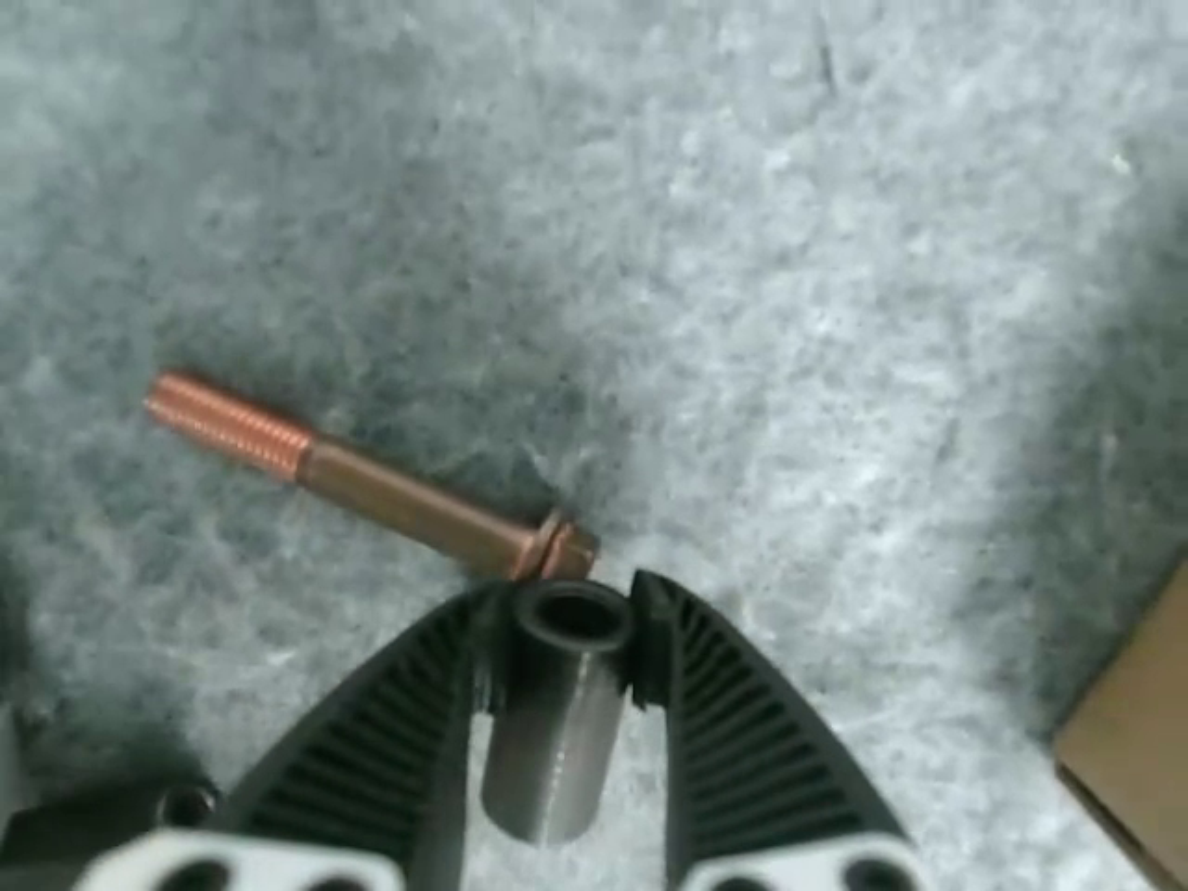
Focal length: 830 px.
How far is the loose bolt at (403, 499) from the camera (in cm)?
13.0
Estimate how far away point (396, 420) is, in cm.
13.3
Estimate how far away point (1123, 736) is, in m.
0.120
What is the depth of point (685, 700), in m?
0.100
